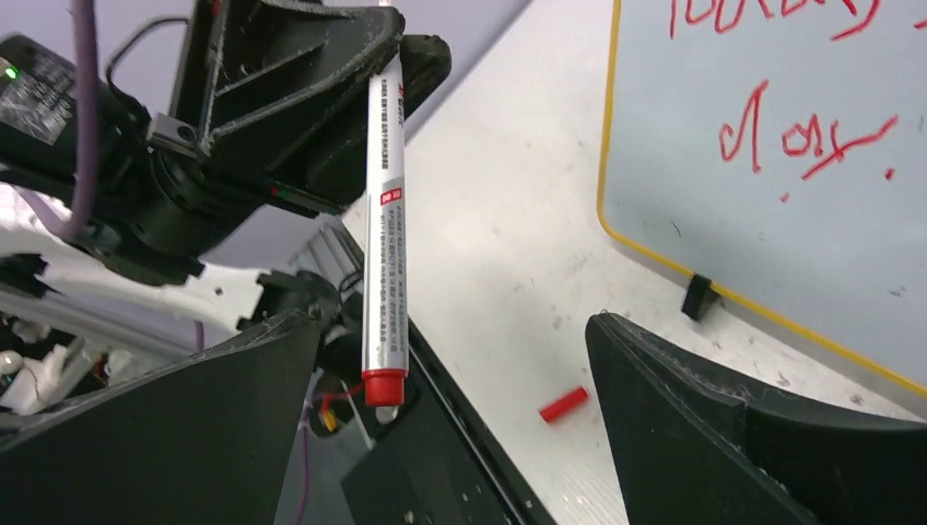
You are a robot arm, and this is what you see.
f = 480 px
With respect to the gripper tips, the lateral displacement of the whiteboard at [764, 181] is 185mm right.
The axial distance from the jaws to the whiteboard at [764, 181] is 135mm.
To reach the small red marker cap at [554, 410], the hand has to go right.
